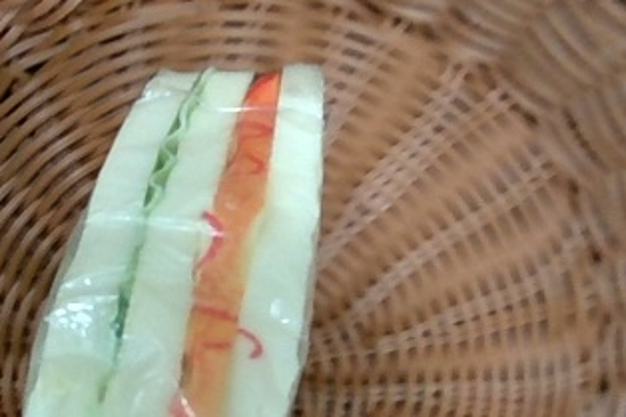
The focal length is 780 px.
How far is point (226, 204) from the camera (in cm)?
16.7
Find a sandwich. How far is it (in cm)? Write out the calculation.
Location: (172, 386)
Edge pixels: (30, 362), (288, 413)
Span in pixels = sqrt((288 - 30)^2 + (413 - 362)^2) = 263 px
Physical span ≈ 4.9 cm
Depth = focal length * physical span / span in pixels = 780 * 4.9 / 263 = 14.5 cm
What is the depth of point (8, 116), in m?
0.222
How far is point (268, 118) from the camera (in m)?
0.187
